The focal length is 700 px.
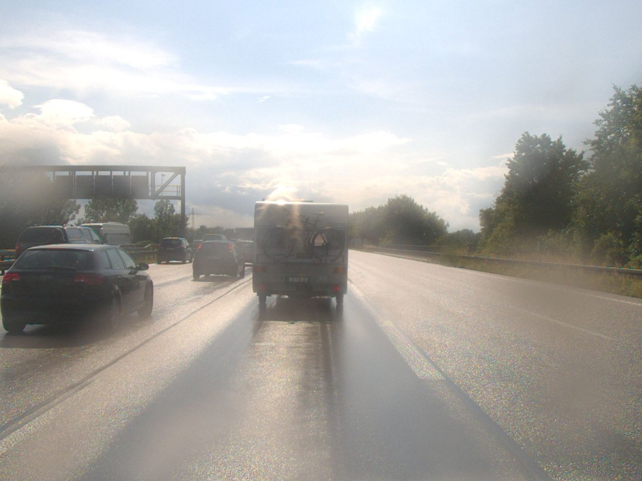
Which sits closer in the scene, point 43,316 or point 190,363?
point 190,363

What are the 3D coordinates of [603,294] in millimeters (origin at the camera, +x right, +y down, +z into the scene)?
(8902, 1628, 21841)

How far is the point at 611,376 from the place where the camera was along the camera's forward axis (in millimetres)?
8086

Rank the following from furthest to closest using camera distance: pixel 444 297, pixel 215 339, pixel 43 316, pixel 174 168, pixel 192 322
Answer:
pixel 174 168 → pixel 444 297 → pixel 192 322 → pixel 215 339 → pixel 43 316

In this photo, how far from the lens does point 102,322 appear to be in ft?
34.9

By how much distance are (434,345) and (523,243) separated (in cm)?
3659

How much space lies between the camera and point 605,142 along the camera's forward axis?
35.1m

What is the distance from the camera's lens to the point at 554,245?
38.9 metres

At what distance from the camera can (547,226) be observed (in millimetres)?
44797

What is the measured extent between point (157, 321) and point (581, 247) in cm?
2642

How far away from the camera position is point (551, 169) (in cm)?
4559

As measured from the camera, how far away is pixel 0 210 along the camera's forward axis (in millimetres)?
80010

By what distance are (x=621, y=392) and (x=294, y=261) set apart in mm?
8622

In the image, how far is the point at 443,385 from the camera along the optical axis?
7513 millimetres

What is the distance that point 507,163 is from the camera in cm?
4766

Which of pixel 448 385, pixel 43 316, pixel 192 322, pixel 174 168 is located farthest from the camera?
pixel 174 168

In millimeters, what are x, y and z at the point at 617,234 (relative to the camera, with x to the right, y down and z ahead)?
(13673, -247, 31909)

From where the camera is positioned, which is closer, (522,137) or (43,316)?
(43,316)

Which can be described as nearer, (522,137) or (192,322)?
(192,322)

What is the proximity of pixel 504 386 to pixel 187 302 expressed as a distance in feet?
36.7

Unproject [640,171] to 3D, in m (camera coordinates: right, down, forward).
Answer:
(13.68, -2.81, 29.67)

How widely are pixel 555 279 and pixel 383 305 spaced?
14634mm

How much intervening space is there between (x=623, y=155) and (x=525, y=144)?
16764 mm
